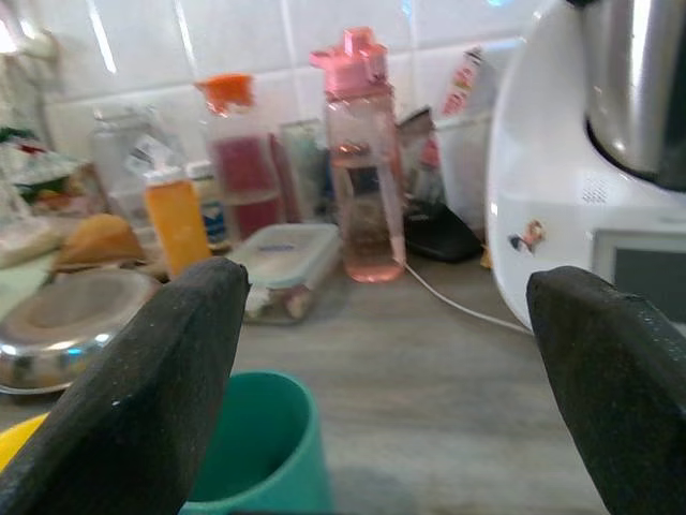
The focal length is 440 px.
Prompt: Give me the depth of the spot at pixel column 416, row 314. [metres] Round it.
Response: 0.43 metres

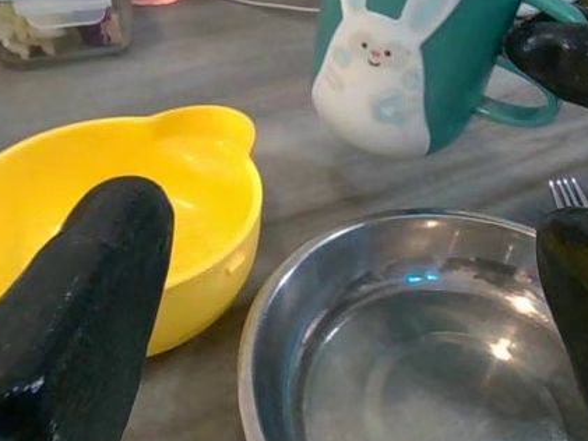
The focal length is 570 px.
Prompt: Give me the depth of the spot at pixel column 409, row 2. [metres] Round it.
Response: 0.19 metres

